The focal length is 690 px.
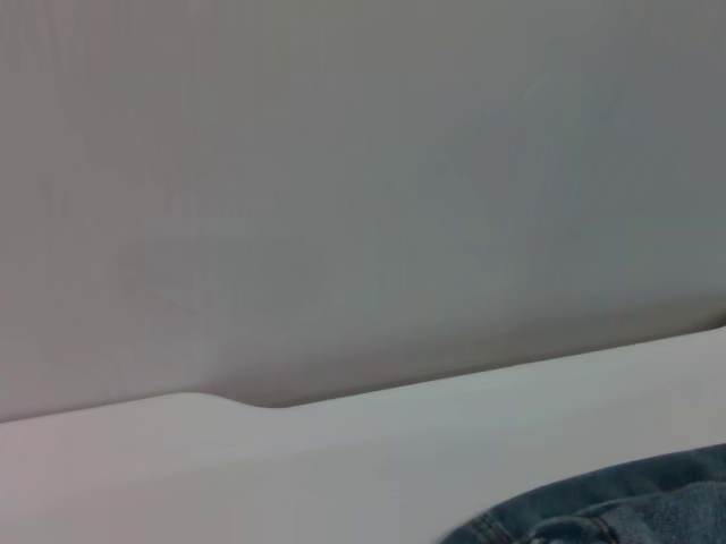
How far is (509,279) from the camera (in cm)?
41.8

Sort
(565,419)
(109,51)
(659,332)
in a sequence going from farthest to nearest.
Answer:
(659,332) > (565,419) > (109,51)

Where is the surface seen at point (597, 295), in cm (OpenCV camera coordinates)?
(15.8, 1.3, 45.4)

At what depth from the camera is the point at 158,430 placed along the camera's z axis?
373 millimetres

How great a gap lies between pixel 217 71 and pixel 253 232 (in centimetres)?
8.5

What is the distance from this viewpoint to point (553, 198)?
1.255 feet

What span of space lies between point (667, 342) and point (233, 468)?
0.952ft

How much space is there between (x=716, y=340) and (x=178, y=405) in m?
0.346

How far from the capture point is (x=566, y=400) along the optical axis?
1.346ft

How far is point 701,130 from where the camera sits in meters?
0.380

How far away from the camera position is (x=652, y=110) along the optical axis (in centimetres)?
36.0

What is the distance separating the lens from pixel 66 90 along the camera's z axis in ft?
0.882

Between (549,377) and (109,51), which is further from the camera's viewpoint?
(549,377)

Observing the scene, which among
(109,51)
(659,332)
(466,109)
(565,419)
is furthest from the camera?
(659,332)

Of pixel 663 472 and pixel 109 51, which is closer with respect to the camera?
pixel 109 51

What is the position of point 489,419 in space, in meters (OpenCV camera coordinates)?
(0.076, 0.083, 0.395)

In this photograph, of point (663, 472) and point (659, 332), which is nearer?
point (663, 472)

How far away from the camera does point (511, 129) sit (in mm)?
342

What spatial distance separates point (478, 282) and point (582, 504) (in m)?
0.134

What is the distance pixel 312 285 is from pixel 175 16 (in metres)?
0.159

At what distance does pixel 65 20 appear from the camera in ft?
0.828

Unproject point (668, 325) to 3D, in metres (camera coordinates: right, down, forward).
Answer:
(0.226, 0.037, 0.502)

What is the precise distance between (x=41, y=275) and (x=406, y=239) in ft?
0.592
